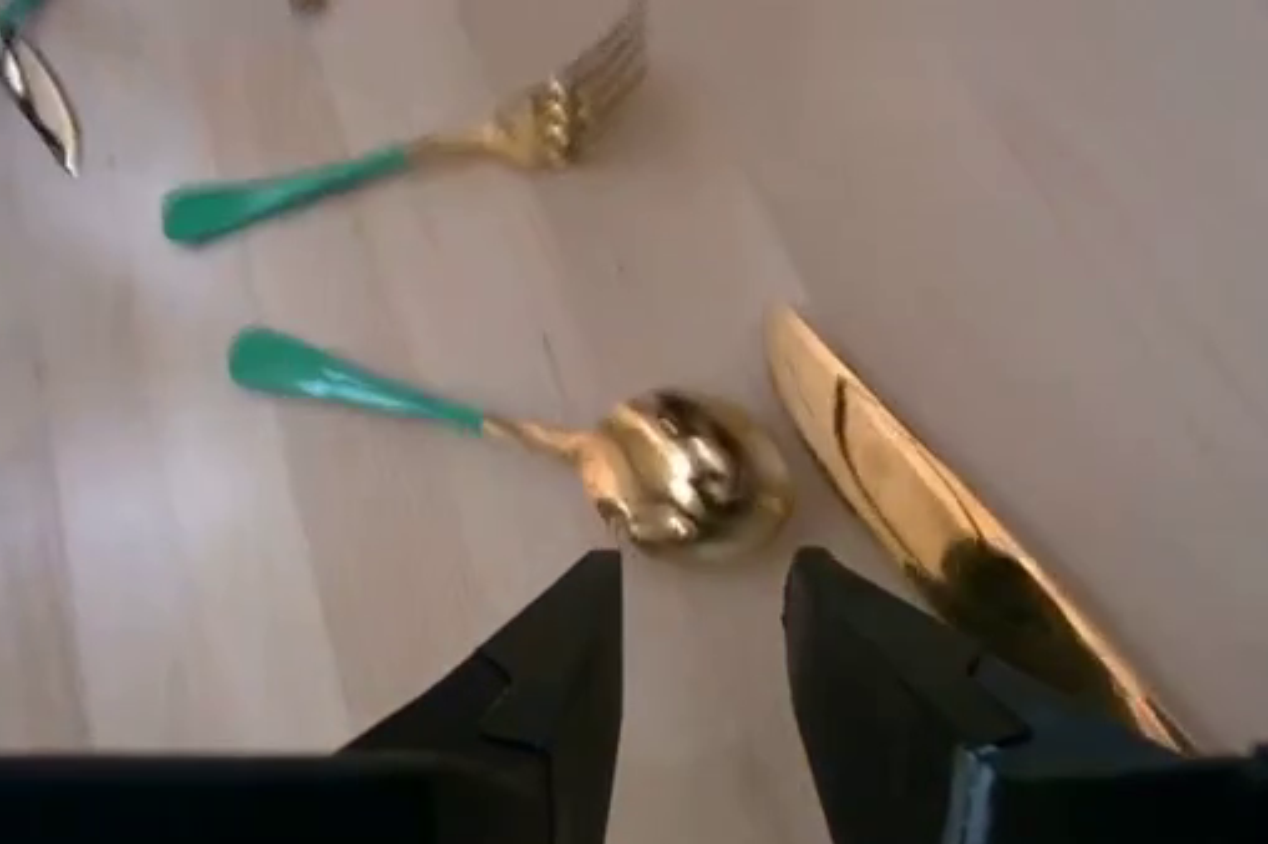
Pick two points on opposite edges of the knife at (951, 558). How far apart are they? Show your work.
Actual span ≈ 1.8 cm
Edge pixels: (920, 588), (995, 518)
Apparent span = √((995 − 920)² + (588 − 518)²) = 103 px
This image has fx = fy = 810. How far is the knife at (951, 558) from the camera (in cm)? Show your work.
Distance = focal length × actual span ÷ apparent span = 810 × 1.8 ÷ 103 = 14.2 cm
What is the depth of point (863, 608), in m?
0.083
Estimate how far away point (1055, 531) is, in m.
0.140
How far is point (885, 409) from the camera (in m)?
0.153
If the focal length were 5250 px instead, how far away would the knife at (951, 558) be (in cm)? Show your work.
Distance = focal length × actual span ÷ apparent span = 5250 × 1.8 ÷ 103 = 91.7 cm
